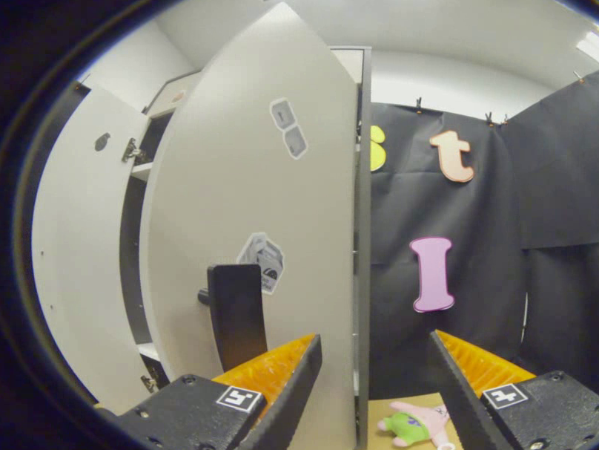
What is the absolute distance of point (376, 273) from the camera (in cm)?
76.6

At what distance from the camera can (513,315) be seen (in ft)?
1.900

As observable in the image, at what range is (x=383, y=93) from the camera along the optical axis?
0.925 m

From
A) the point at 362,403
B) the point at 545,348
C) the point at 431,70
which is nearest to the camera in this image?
the point at 362,403

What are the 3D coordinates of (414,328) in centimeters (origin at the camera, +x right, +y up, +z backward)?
(39.1, -42.1, -69.3)

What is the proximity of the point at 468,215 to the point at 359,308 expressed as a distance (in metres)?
0.708

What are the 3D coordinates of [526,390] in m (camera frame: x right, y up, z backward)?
(0.074, -0.068, -0.032)

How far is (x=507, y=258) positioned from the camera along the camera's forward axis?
24.93 inches

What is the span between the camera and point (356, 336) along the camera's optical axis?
11.27 inches

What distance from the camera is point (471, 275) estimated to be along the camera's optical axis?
2.214ft

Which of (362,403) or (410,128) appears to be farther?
(410,128)

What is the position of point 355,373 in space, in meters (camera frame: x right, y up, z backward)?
(0.067, -0.247, -0.279)

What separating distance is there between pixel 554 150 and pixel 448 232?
602 mm

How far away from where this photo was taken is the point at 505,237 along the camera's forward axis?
65.0 centimetres

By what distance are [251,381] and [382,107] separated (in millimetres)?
1129

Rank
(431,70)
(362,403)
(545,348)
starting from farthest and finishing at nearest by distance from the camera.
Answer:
1. (431,70)
2. (545,348)
3. (362,403)

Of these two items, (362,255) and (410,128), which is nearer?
(362,255)

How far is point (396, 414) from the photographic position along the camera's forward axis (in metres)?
0.416

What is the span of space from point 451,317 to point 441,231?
37.2 cm

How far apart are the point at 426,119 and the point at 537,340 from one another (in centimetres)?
120.4

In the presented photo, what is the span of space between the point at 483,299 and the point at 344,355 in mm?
737

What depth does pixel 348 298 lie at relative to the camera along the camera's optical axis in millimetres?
281

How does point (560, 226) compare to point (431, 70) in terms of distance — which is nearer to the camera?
point (560, 226)
